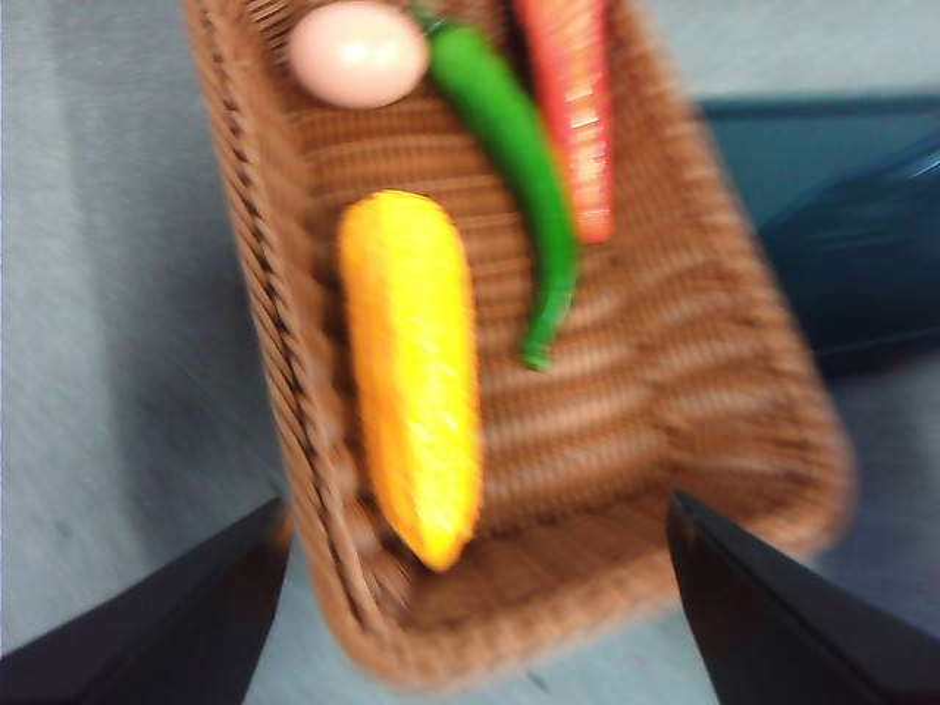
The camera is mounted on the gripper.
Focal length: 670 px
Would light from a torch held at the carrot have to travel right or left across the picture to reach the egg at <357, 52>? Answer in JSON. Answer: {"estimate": "left"}
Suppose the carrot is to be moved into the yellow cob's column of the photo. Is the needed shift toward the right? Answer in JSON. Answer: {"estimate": "no"}
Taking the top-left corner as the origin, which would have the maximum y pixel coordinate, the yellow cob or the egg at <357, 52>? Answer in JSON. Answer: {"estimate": "the yellow cob"}
